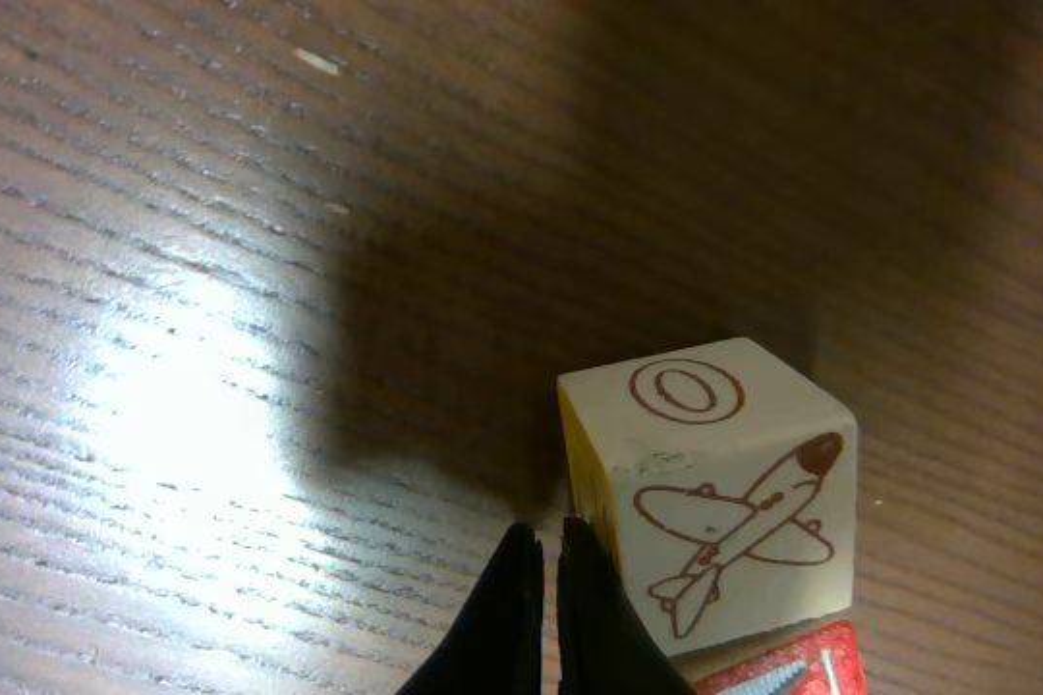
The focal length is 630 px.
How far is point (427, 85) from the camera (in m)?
0.080
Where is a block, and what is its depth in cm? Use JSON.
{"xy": [707, 437], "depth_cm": 7.6}
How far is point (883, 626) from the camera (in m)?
0.127
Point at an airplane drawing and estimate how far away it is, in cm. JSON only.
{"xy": [750, 528], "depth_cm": 7.8}
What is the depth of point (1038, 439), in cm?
11.8
